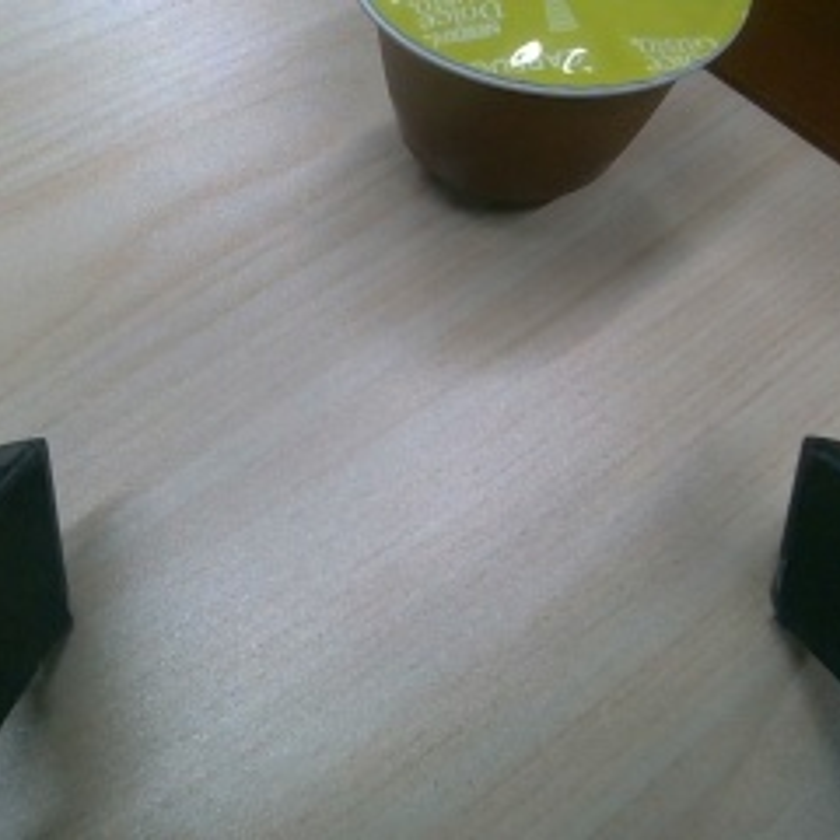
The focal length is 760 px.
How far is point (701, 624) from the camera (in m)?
0.102
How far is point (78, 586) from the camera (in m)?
0.104
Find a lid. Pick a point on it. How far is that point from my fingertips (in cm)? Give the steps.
Where the fingertips would meet: pixel (408, 471), depth ≈ 11.4 cm
Lid: pixel (568, 47), depth ≈ 9.4 cm
Forward = object depth − fingertip depth = 9.4 − 11.4 = -2.0 cm
Right of the fingertips ≈ 1.8 cm
Down from the fingertips ≈ -5.4 cm
Distance = √(forward² + right² + down²) = √((-2.0)² + 1.8² + (-5.4)²) = 6.0 cm
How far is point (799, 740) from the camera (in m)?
0.095
